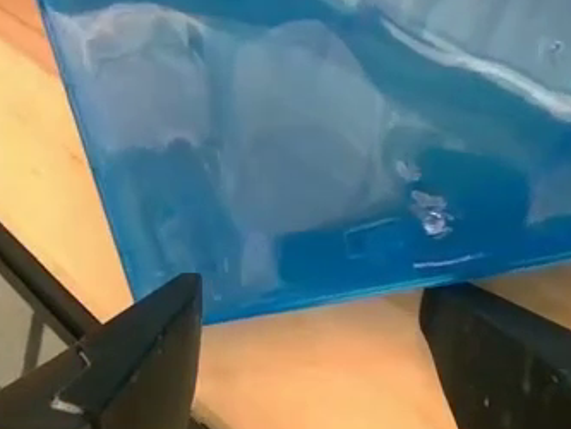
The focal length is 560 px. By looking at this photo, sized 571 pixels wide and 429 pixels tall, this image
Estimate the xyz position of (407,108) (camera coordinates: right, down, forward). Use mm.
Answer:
(20, -17, 92)

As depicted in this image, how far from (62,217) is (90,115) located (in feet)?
0.123

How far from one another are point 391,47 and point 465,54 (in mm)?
12

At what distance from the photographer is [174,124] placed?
0.384 feet

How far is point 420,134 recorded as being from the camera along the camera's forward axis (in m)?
0.091

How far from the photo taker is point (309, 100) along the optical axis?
0.332 feet

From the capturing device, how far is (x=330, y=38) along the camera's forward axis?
97mm

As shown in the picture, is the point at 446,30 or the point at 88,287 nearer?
the point at 446,30

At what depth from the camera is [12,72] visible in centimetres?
15.4

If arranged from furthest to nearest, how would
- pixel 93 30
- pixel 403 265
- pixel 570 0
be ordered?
pixel 93 30, pixel 403 265, pixel 570 0

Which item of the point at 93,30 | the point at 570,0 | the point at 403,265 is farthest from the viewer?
the point at 93,30

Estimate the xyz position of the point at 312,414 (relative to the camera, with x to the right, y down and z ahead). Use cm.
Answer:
(0.6, 4.3, 11.9)

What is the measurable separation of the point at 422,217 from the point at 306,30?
0.039 m

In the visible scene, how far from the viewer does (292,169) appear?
0.105 m

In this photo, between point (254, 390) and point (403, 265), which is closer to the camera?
point (403, 265)

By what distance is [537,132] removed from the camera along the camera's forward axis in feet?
0.271

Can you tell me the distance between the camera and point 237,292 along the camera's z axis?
115 mm

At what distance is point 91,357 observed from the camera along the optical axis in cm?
6.9

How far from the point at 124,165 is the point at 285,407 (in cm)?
6.5

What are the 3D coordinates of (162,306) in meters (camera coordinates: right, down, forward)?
(-0.019, 0.014, 0.088)

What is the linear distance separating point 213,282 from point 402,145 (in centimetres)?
5.0

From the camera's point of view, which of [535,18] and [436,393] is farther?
[436,393]
